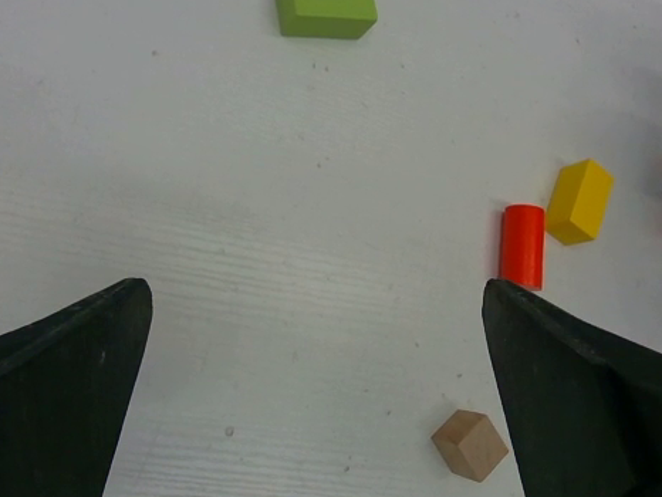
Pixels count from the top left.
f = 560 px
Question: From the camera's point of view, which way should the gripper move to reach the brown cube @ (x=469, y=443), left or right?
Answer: right

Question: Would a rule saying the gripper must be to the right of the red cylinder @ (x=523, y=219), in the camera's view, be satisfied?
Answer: no

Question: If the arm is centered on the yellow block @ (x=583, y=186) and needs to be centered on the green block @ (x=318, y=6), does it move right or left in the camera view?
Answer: left

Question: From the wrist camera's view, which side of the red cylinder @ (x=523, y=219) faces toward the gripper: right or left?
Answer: left

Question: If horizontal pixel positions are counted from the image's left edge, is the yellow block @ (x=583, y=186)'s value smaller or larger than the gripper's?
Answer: larger

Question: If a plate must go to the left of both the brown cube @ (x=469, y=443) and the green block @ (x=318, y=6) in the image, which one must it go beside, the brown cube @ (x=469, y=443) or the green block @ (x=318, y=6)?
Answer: the green block

